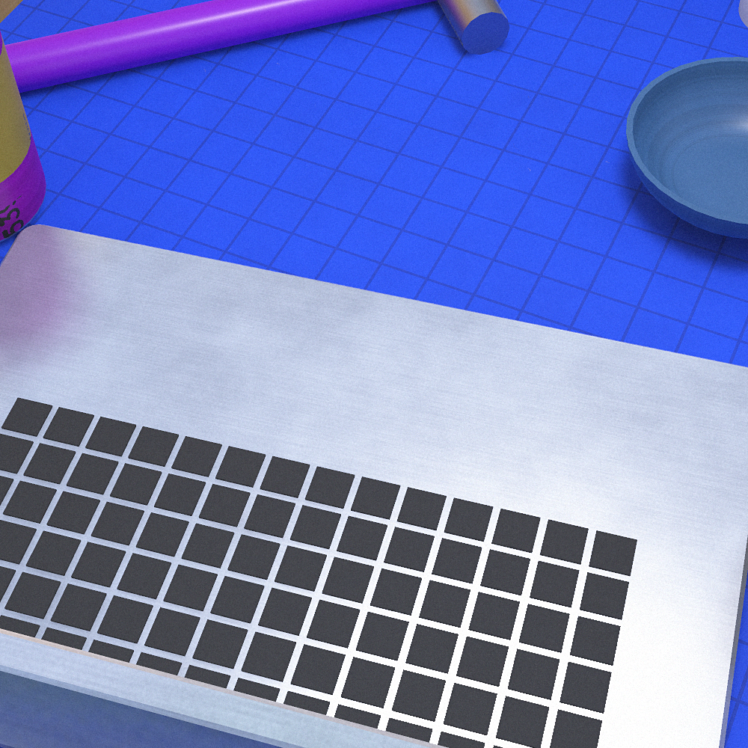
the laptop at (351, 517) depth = 0.522 m
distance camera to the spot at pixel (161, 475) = 0.538 m
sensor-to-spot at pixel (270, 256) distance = 0.625 m
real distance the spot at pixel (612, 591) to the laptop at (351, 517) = 0.104 m
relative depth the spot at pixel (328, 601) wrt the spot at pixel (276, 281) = -0.099 m
